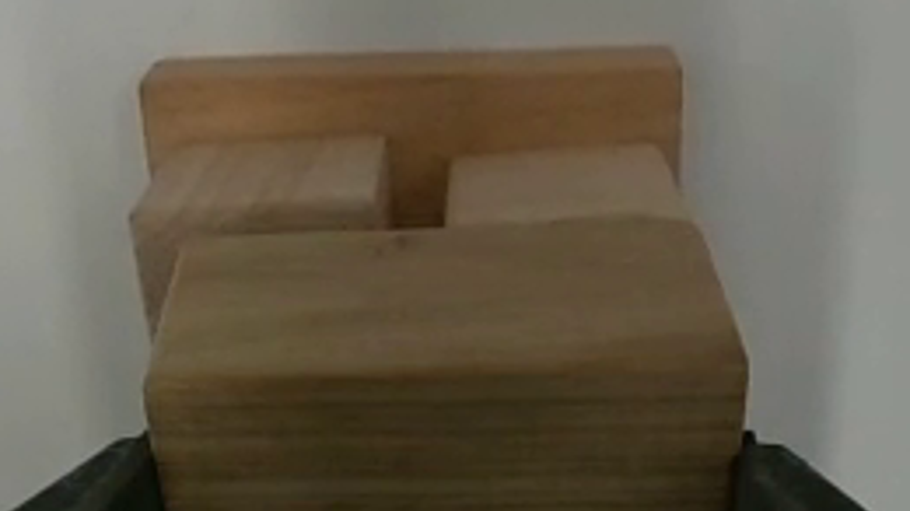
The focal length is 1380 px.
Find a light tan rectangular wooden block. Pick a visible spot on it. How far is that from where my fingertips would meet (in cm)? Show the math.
Where the fingertips would meet: at (451, 477), depth ≈ 14.9 cm
Light tan rectangular wooden block: at (418, 411), depth ≈ 13.7 cm
Ahead = object depth - fingertip depth = 13.7 - 14.9 = -1.2 cm
Right of the fingertips ≈ -0.3 cm
Down from the fingertips ≈ -0.8 cm
Straight-line distance = sqrt(ahead^2 + right^2 + down^2) = sqrt((-1.2)^2 + (-0.3)^2 + (-0.8)^2) = 1.5 cm
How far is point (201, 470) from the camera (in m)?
0.14
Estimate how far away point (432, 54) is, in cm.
19.7
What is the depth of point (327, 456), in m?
0.14
